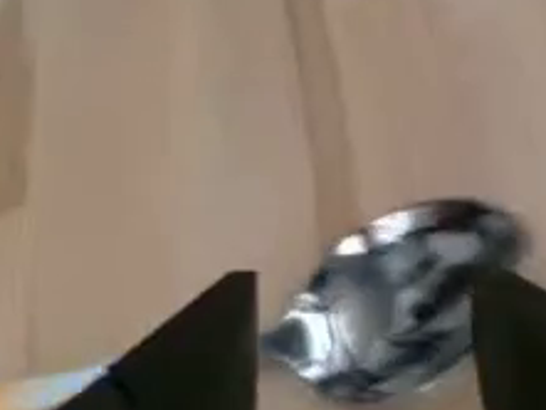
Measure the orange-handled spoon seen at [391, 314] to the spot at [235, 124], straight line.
Approx. 7.0 centimeters
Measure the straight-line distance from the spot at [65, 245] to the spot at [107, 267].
Approx. 1.8 centimeters
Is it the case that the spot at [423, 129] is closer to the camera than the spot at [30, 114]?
Yes
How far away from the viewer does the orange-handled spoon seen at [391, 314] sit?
Approx. 15.0 centimeters
